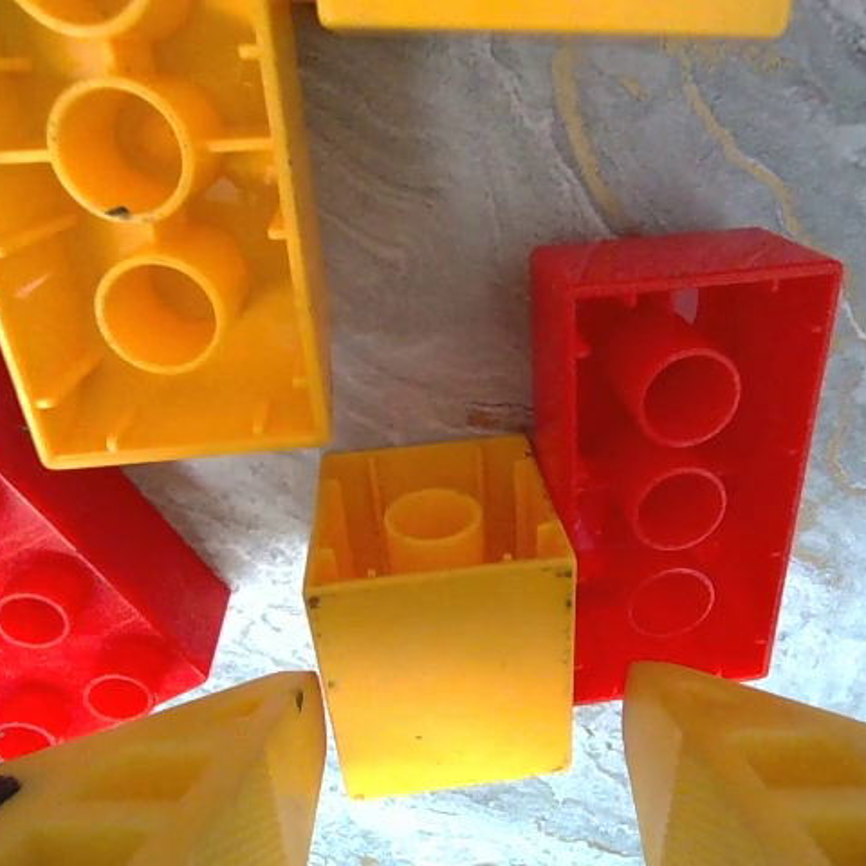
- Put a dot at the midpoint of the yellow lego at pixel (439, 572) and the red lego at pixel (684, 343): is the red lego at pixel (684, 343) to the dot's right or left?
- right
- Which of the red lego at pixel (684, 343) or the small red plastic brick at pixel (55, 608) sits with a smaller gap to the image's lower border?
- the small red plastic brick
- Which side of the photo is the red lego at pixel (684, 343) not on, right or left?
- left
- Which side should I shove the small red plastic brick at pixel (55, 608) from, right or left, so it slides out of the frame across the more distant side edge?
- left
